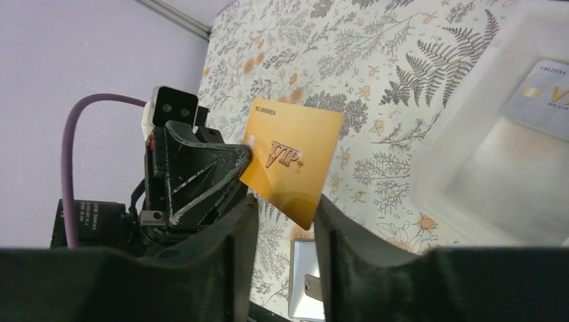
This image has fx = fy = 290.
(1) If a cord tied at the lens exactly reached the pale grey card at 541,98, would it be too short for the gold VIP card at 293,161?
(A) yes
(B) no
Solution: B
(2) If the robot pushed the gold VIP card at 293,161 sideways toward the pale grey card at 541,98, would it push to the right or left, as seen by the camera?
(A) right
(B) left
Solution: A
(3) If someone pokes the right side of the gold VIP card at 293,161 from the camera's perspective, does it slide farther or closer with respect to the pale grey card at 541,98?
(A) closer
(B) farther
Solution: B
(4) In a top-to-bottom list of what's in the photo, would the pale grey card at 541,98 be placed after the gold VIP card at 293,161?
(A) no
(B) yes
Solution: A
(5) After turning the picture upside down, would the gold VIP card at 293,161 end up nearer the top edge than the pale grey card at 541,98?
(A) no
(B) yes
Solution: B
